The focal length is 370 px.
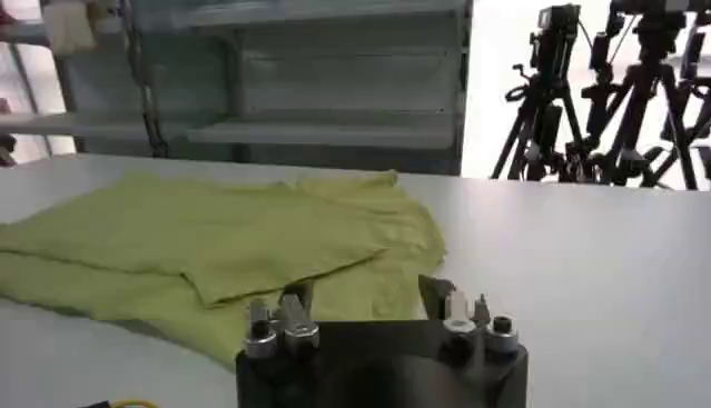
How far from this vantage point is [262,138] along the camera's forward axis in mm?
1210

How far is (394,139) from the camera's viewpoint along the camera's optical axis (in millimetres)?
1090

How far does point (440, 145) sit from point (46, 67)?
7.776 feet

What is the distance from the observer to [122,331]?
0.270m

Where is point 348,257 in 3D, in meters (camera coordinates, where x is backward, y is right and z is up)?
(-0.346, -0.006, -0.050)

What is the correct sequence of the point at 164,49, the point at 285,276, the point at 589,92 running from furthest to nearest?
1. the point at 164,49
2. the point at 589,92
3. the point at 285,276

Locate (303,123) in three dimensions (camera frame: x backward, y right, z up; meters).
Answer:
(-1.293, -0.182, 0.278)

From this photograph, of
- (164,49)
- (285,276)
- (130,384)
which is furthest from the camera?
(164,49)

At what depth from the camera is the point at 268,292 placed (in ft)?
1.002

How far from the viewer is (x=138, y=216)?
0.462 metres

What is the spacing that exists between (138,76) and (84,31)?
334 millimetres

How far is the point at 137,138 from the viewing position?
1.357 meters

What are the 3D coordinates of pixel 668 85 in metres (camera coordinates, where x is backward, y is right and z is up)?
(-1.006, 0.866, 0.329)

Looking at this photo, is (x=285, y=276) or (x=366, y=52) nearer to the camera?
(x=285, y=276)

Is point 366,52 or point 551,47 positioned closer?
point 551,47

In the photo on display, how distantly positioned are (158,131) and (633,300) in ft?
4.229

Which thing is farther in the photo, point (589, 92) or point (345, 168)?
point (345, 168)

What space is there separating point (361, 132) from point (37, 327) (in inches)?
37.24

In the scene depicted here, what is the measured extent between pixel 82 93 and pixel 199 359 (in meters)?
2.070

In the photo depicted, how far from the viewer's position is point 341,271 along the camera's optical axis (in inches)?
12.91

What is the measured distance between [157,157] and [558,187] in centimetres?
120.2

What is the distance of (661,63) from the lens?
0.998 meters

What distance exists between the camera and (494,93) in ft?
4.401
